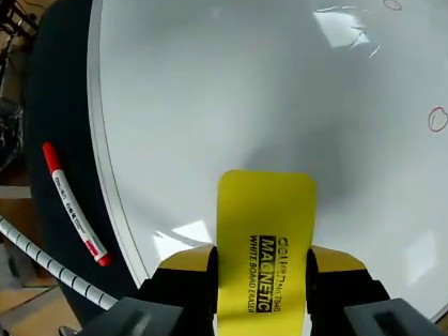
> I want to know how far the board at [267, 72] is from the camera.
18.2 centimetres
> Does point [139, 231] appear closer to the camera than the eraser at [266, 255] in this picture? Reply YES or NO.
NO
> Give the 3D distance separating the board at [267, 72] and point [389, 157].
13.9 centimetres
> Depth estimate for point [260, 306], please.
9.6 centimetres
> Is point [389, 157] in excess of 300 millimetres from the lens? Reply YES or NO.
NO
